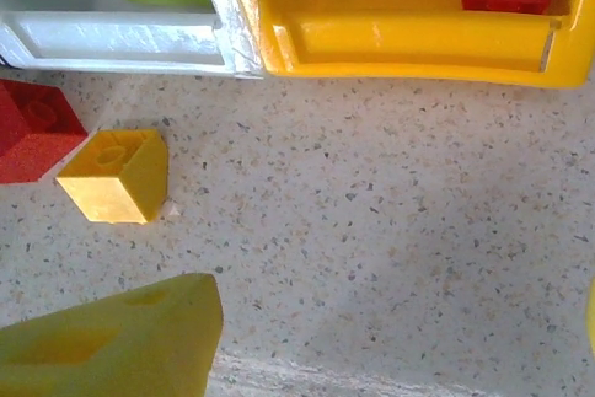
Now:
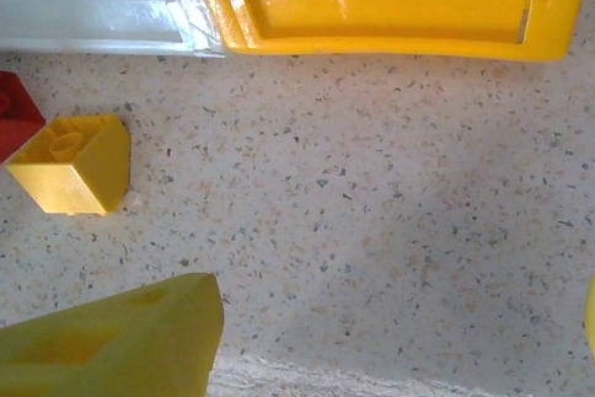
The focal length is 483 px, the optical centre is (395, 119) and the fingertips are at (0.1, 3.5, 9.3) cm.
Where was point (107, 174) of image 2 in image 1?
[147, 185]
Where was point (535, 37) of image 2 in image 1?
[556, 67]
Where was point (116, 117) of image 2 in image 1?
[155, 131]
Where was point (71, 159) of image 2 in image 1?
[118, 171]
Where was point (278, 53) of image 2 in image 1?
[313, 76]
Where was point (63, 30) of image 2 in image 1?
[110, 52]
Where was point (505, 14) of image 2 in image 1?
[528, 45]
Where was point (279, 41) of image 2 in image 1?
[315, 65]
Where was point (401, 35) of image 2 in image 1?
[430, 62]
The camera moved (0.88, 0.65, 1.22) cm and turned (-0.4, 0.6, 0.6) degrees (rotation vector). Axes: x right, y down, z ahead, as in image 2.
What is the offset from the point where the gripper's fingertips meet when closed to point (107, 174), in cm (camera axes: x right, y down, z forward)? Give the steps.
Match in image 1: (147, 185)
Lens distortion: small
Without the rotation = (147, 185) rotated by (0.4, -0.6, -0.6) degrees = (142, 185)
Disparity in x = 142 - 107 = 35 px
Pixels from centre = 142 - 395 = -253 px
Depth = (focal length * move right - pixels from centre * move ahead) / disparity = (483 * 0.88 - (-253) * 1.22) / 35 = (425.04 - (-308.66)) / 35 = 733.7 / 35 = 21.0 cm
Right of the camera ≈ -12.7 cm
Down from the camera ≈ 2.4 cm
Offset = (right, down, depth) - fingertips = (-12.7, 2.4, 21.0) - (0.1, 3.5, 9.3) = (-12.8, -1.1, 11.7) cm
If I closed now, would that point be between the fingertips? no
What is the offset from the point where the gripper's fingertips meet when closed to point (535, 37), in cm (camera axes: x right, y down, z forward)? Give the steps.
Match in image 1: (556, 67)
Lens distortion: small
Without the rotation = (556, 67) rotated by (0.4, -0.6, -0.6) degrees = (550, 62)
Disparity in y = 62 - 37 = 25 px
Pixels from centre = 62 - 119 = -57 px
Depth = (focal length * move down - pixels from centre * move ahead) / disparity = (483 * 0.65 - (-57) * 1.22) / 25 = (313.95 - (-69.54)) / 25 = 383.49 / 25 = 15.3 cm
Right of the camera = (x - centre x) * depth / focal length = (535 - 395) * 15.3 / 483 = 4.4 cm
Down from the camera = (y - centre y) * depth / focal length = (37 - 119) * 15.3 / 483 = -2.6 cm
Offset = (right, down, depth) - fingertips = (4.4, -2.6, 15.3) - (0.1, 3.5, 9.3) = (4.3, -6.1, 6.0) cm
If I closed now, would that point be between the fingertips? no
